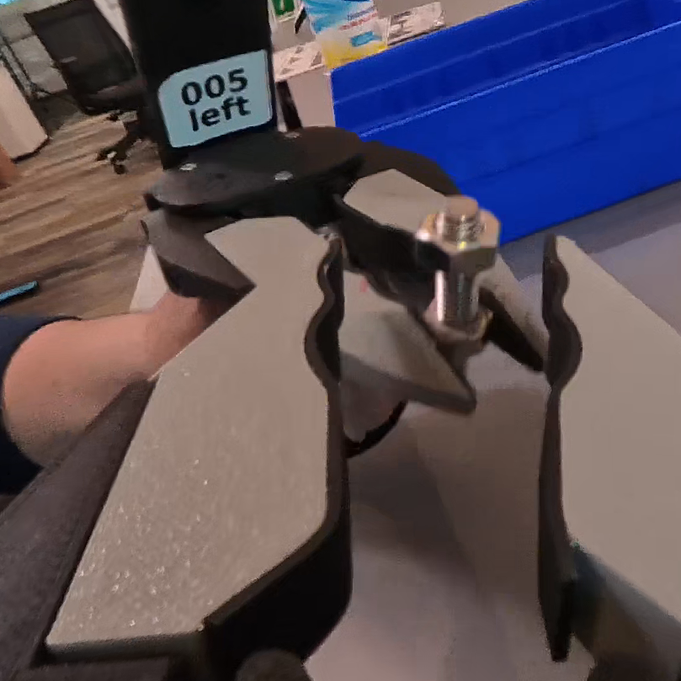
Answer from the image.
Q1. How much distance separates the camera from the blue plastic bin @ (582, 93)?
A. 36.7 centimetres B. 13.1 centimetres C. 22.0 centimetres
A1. A.

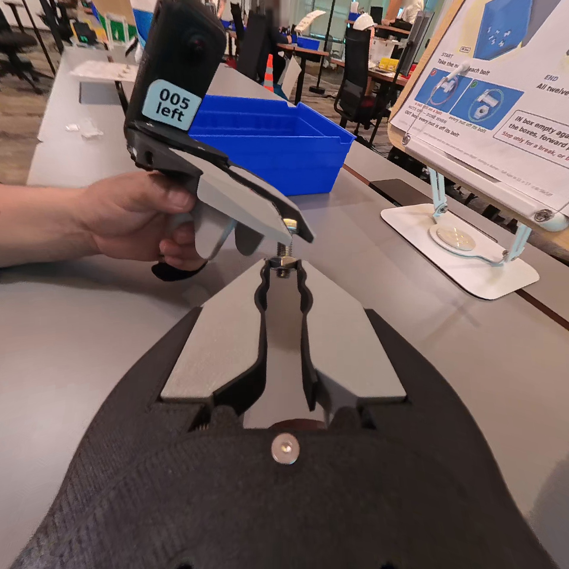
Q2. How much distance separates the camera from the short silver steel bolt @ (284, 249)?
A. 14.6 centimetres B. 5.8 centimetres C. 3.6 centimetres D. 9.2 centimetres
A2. A.

